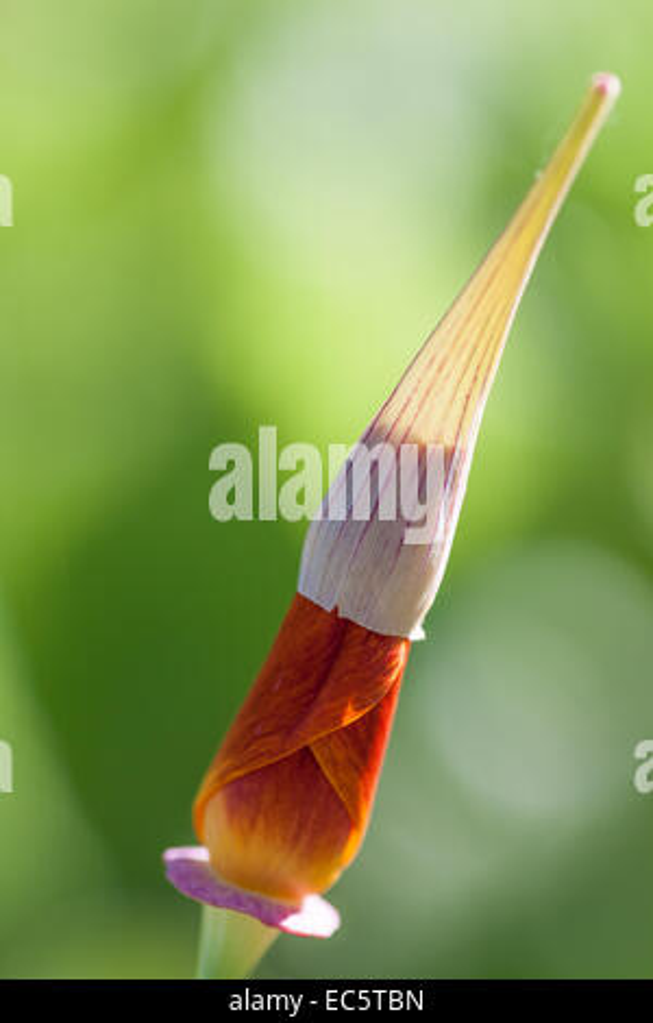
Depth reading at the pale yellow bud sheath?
From the lens, the pale yellow bud sheath is about 8.2cm away.
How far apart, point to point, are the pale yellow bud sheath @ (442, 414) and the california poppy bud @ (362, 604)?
The california poppy bud @ (362, 604) lies at a distance from the pale yellow bud sheath @ (442, 414) of about 0.9cm.
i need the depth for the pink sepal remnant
From where the picture was taken, the pink sepal remnant is about 9.2cm away.
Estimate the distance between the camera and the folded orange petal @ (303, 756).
The folded orange petal @ (303, 756) sits 9.0cm from the camera.
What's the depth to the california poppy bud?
The california poppy bud lies at roughly 8.6cm from the camera.
